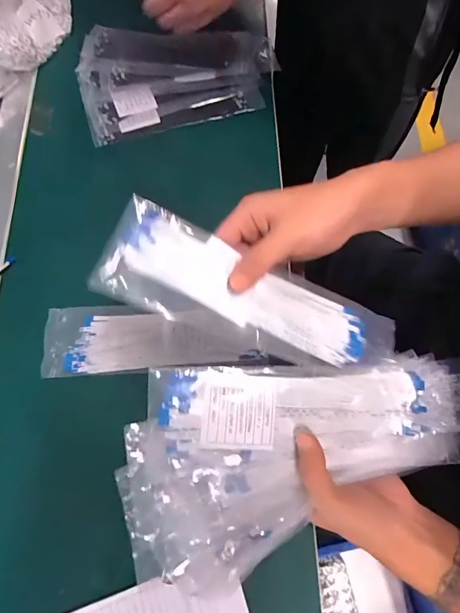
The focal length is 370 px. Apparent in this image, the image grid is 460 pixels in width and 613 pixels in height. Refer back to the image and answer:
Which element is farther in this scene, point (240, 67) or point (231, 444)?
point (240, 67)

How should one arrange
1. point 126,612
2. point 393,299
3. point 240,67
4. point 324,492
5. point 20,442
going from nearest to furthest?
point 324,492 → point 126,612 → point 20,442 → point 393,299 → point 240,67

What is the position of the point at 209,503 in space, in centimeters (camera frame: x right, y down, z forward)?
(-1.4, 14.2, 26.9)

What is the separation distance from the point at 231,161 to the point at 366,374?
0.40m

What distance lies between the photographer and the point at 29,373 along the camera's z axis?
1.428 feet

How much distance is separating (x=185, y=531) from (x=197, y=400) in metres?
0.09

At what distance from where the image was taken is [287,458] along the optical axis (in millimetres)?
287

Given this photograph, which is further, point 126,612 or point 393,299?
point 393,299

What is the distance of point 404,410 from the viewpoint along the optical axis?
30.5 cm

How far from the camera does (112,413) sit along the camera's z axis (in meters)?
0.43

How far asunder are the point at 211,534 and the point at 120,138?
49.2cm

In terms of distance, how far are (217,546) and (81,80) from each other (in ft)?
2.00

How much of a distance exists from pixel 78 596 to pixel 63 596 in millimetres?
14

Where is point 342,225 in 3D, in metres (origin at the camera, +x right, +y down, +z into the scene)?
(0.094, -0.067, 0.304)

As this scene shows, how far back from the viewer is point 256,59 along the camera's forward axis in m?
0.55

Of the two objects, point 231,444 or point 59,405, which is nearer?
point 231,444

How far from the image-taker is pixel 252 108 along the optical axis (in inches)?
21.12

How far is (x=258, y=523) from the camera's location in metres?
0.27

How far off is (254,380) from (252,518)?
0.10m

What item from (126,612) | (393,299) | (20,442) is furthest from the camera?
(393,299)

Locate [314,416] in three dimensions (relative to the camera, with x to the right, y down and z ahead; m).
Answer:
(0.069, 0.089, 0.297)

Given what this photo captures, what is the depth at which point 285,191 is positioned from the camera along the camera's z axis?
29.5 cm

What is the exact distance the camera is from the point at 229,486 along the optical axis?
0.27m
